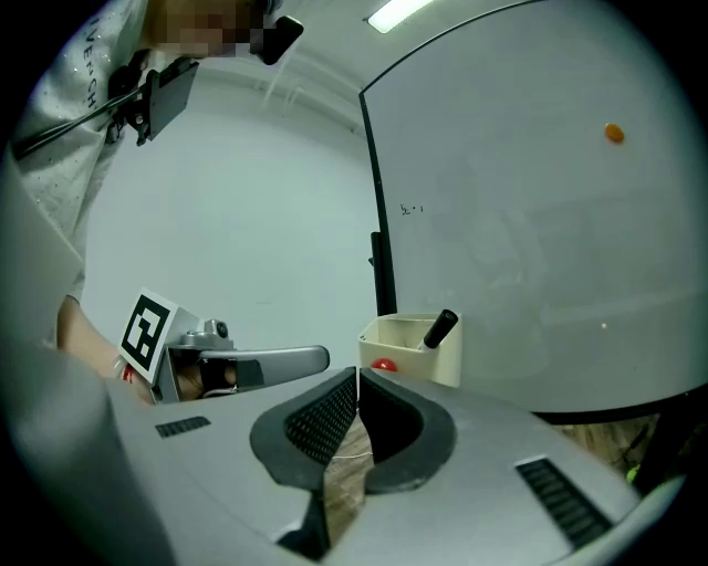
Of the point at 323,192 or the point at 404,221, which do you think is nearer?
the point at 404,221

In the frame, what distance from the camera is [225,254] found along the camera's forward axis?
3.353ft

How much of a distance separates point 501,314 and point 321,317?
135.7 cm

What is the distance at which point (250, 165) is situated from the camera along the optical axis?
3.825 feet

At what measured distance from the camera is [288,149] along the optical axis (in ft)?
4.59

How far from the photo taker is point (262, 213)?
1.22m

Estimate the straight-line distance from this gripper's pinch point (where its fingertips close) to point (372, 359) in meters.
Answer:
0.12

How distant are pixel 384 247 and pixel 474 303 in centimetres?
19.7

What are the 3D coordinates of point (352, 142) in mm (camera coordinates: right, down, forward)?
(-36, -2028, 1980)

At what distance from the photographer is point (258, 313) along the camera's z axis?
111.9cm

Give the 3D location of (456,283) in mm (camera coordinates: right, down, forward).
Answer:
(155, 1, 233)

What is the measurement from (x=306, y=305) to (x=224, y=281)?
2.174 feet

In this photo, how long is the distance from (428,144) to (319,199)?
149.8cm

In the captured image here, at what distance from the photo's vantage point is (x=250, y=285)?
1.11 metres

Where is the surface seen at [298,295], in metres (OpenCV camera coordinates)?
(-0.463, 0.105, 1.321)

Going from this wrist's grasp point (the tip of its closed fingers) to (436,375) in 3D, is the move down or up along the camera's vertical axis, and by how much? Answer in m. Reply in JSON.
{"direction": "down", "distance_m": 0.046}

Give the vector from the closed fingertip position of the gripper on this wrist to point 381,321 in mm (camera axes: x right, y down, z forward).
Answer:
(51, 11, 166)

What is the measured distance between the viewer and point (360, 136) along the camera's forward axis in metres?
2.10

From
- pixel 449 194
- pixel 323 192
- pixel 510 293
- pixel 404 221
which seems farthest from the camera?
pixel 323 192

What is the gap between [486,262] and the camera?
0.661 feet

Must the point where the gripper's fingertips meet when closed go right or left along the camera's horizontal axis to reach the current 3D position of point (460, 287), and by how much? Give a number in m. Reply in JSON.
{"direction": "right", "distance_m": 0.167}

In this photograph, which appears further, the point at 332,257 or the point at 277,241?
the point at 332,257

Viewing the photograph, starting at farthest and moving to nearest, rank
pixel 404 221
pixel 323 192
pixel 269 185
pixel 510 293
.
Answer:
1. pixel 323 192
2. pixel 269 185
3. pixel 404 221
4. pixel 510 293

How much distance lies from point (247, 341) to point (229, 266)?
549 millimetres

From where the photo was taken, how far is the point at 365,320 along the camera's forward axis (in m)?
1.72

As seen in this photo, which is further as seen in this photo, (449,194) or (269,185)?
(269,185)

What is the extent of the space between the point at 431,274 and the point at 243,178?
1.63 meters
